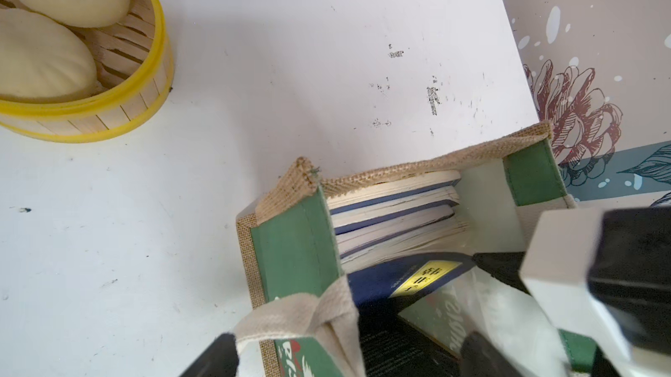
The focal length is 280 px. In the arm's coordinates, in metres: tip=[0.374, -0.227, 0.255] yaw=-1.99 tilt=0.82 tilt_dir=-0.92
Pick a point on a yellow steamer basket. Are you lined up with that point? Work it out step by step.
Yellow steamer basket: at (128, 46)
Where the gripper would land if lowered straight down: (337, 339)
Gap right in the picture: about -0.122 m
Gap up in the picture: about 0.205 m
Picture right, in the arm's axes = (cos(yaw), sin(yaw)) = (cos(-1.99), sin(-1.99)) = (-0.407, -0.913)
Picture up, in the arm's axes = (-sin(yaw), cos(yaw)) = (0.913, -0.407)
Move = gap right * picture right + gap up * picture up = -0.122 * (-0.407, -0.913) + 0.205 * (0.913, -0.407) = (0.237, 0.028) m
Goal = tip + move = (0.374, -0.227) + (0.237, 0.028) = (0.611, -0.199) m
Length of the move = sqrt(0.237^2 + 0.028^2) = 0.239 m
Lined up (within 0.02 m)? 0.239 >= 0.02, so no
